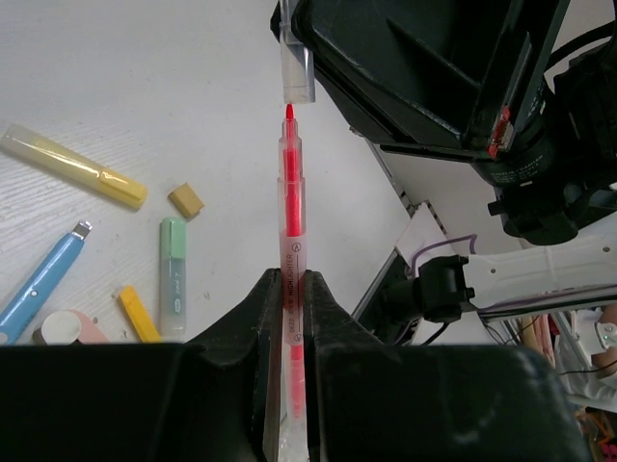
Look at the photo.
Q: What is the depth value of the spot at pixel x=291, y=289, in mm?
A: 133
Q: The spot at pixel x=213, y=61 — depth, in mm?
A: 507
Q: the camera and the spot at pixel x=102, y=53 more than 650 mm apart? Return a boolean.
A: False
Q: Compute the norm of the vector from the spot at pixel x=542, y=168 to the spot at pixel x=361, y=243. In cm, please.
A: 39.7
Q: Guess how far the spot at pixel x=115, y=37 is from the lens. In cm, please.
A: 41.0
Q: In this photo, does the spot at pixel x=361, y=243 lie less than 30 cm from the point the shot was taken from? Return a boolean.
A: False
